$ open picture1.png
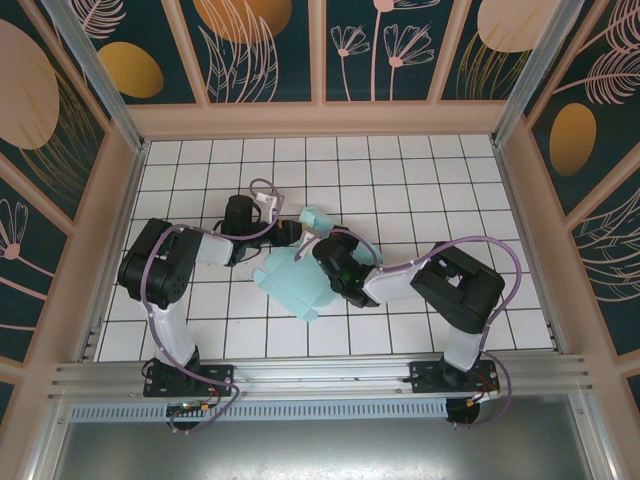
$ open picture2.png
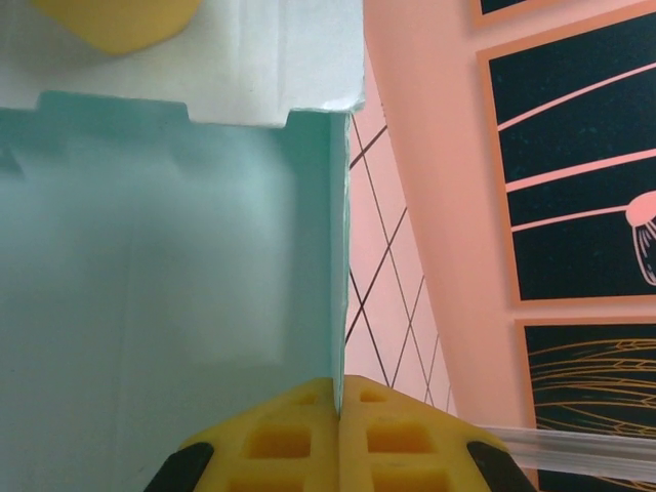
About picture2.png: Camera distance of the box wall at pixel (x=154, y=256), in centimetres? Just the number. 12.4
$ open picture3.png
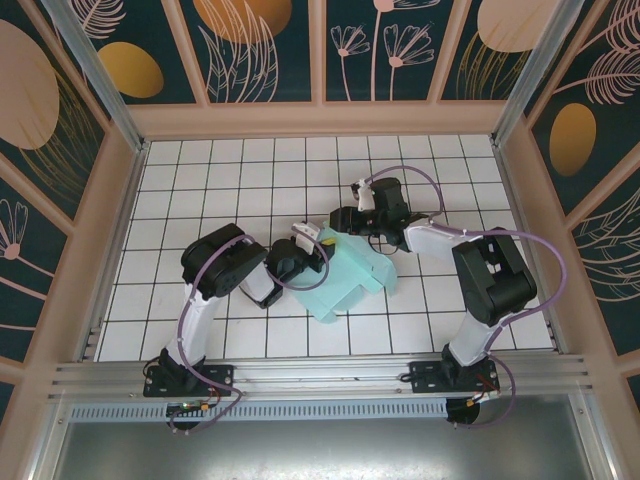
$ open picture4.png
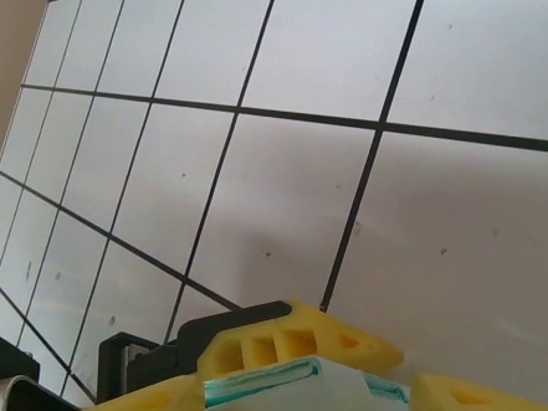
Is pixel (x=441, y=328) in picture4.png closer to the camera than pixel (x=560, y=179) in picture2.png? Yep
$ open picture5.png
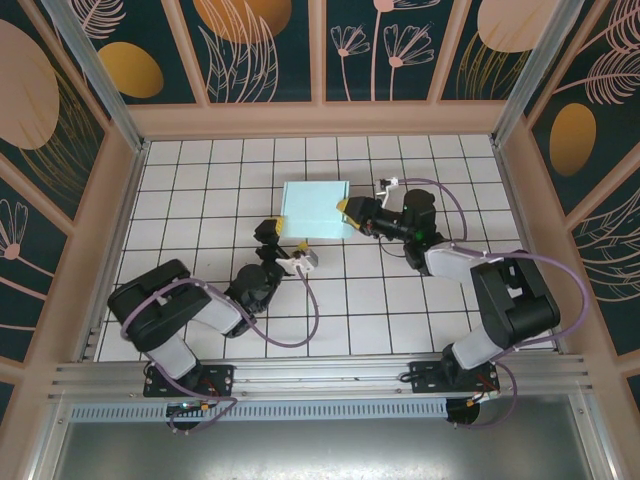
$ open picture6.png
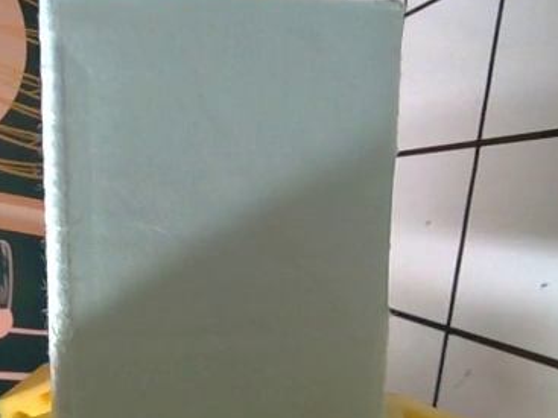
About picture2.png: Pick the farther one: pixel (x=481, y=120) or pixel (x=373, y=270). pixel (x=481, y=120)
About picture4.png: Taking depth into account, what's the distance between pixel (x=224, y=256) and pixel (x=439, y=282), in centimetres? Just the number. 12.2
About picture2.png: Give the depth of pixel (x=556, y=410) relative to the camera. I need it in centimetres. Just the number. 61.2
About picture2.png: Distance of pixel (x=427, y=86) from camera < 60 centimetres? Yep
